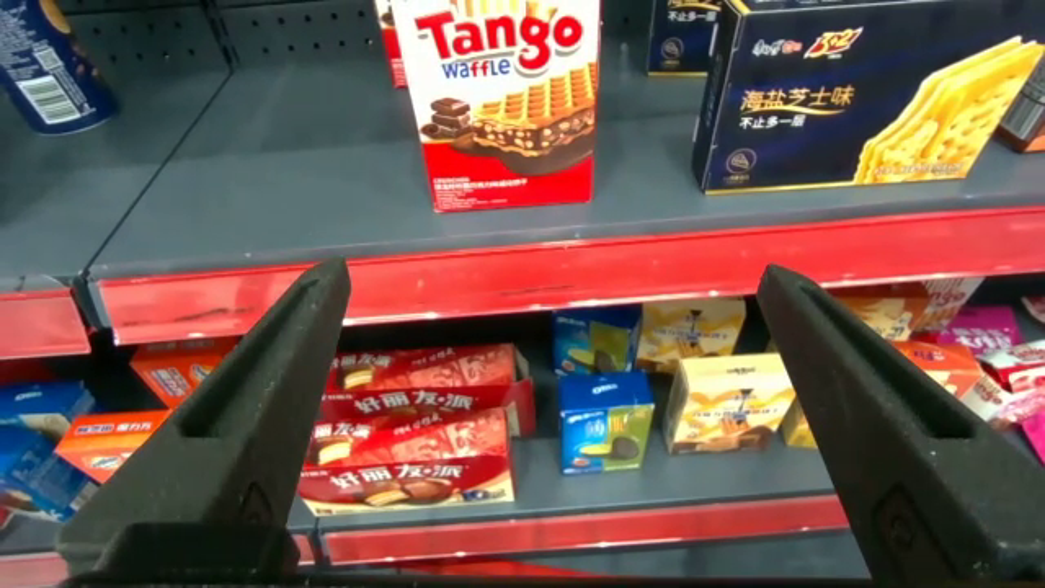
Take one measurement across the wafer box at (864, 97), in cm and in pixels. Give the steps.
Physical size ≈ 15.8 cm
Edges: (704, 97), (1014, 97)
Apparent size = 1014 - 704 = 310 px
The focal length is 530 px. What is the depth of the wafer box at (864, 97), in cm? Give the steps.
Distance from the camera = focal length · physical size / apparent size = 530 · 15.8 / 310 = 27.0 cm
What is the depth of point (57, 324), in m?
0.291
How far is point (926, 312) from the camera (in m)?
0.587
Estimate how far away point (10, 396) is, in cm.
61.1
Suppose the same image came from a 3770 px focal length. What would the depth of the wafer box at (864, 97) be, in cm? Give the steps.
Distance from the camera = focal length · physical size / apparent size = 3770 · 15.8 / 310 = 192.1 cm
